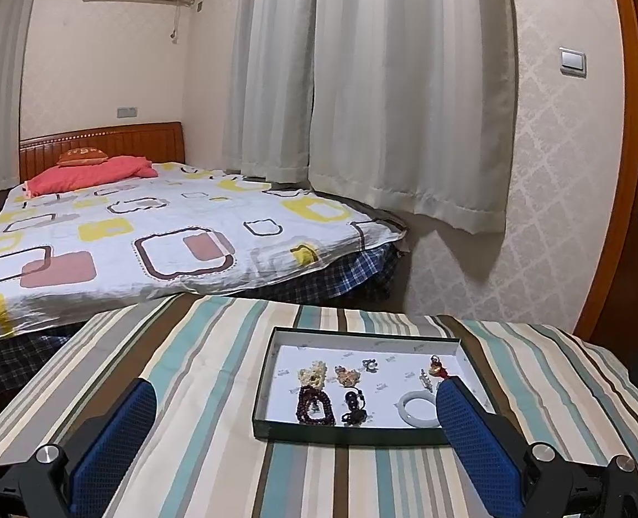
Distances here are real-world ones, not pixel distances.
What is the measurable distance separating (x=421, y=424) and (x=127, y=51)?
3009 millimetres

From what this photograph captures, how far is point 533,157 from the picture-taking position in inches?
33.94

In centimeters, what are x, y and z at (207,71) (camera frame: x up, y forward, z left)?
(144.4, 221.3, 81.3)

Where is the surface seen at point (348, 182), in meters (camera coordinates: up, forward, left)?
(0.300, 1.314, -0.117)

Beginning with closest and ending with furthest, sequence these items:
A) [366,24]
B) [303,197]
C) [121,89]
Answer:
[366,24] → [303,197] → [121,89]

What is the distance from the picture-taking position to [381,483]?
0.315 meters

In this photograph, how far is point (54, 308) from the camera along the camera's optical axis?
1.762ft

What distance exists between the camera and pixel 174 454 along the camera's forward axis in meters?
0.319

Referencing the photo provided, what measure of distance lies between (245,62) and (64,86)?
1.500m

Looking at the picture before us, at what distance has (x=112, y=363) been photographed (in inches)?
17.75

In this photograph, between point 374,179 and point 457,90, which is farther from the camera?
point 374,179

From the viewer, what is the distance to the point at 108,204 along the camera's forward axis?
1244mm

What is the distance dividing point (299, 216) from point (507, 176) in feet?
2.337

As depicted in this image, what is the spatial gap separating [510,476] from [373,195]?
1.181 meters

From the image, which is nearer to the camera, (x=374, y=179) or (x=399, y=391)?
(x=399, y=391)

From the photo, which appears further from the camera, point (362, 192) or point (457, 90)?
point (362, 192)

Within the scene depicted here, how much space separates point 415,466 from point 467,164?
0.866 meters

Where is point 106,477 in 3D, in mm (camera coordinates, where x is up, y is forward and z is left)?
(-57, 63, 56)

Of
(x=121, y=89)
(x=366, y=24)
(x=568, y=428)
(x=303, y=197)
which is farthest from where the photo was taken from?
(x=121, y=89)

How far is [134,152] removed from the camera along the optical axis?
2.335 metres

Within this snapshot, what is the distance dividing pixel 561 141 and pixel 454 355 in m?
0.751

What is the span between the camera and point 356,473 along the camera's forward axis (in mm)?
328

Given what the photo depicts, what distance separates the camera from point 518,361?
1.782 feet
